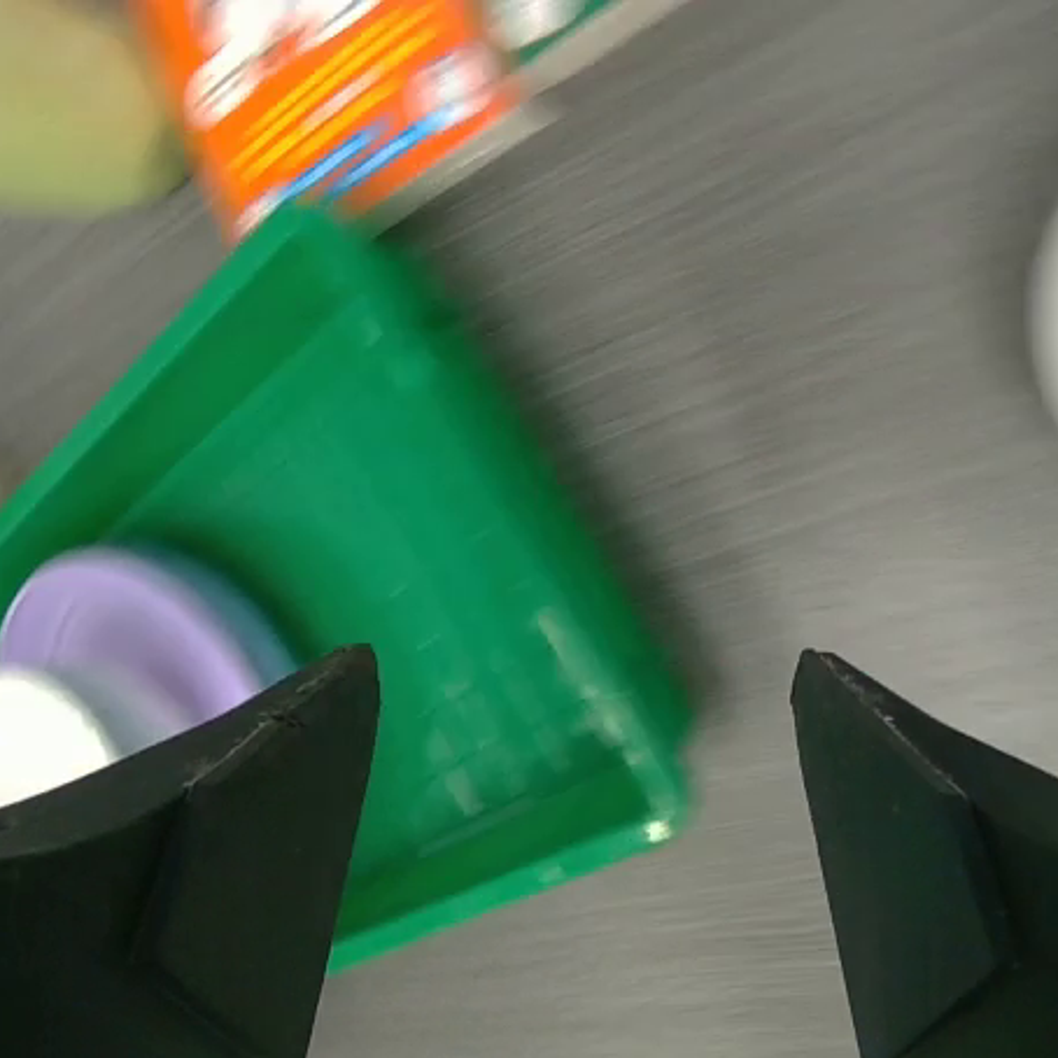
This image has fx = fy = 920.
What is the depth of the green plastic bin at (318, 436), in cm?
35.3
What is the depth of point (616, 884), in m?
0.383
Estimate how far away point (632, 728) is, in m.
0.288
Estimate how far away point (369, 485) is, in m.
0.383
